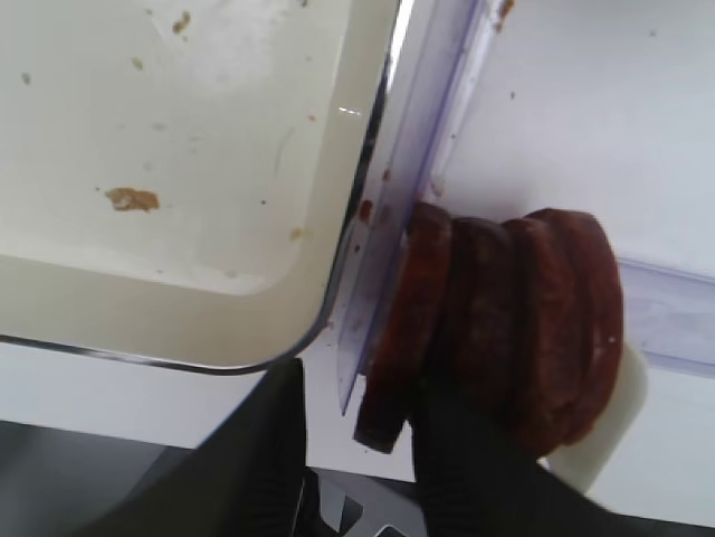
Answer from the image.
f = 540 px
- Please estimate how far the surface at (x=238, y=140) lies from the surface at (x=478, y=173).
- 66 mm.
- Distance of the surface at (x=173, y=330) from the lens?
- 155 mm.
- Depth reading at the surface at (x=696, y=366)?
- 189 mm.
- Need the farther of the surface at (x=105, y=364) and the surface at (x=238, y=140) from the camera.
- The surface at (x=105, y=364).
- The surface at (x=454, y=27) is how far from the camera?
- 135 mm.
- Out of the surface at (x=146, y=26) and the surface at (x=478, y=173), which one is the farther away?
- The surface at (x=478, y=173).
